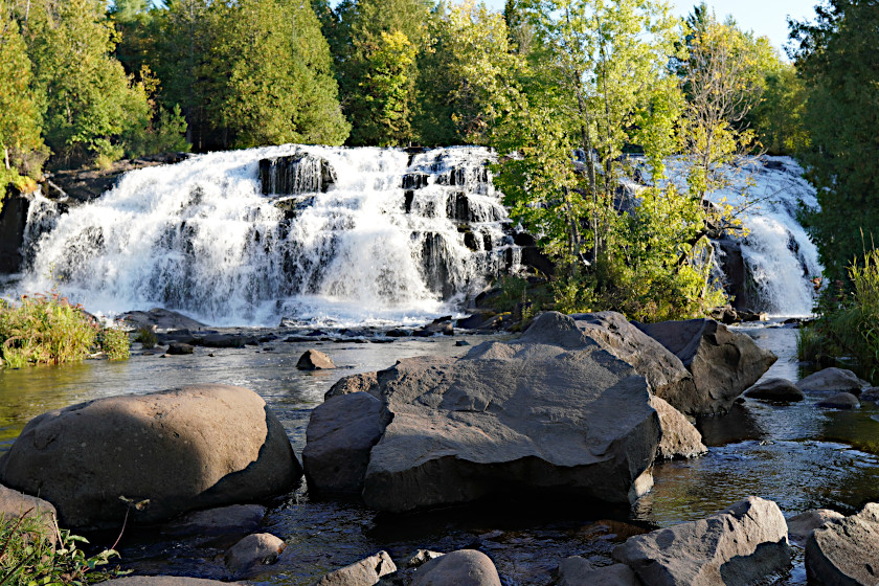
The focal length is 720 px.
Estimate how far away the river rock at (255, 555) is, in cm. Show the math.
Opposite edges: (224, 562), (285, 543)
True size: about 35.7 cm
Size in the image = sqrt((285 - 224)^2 + (562 - 543)^2) = 64 px
Distance = focal length * true size / size in the image = 720 * 35.7 / 64 = 401.6 cm
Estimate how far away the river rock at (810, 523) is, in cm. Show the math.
Opposite edges: (790, 539), (833, 510)
True size: about 30.5 cm
Size in the image = sqrt((833 - 790)^2 + (539 - 510)^2) = 52 px
Distance = focal length * true size / size in the image = 720 * 30.5 / 52 = 422.3 cm
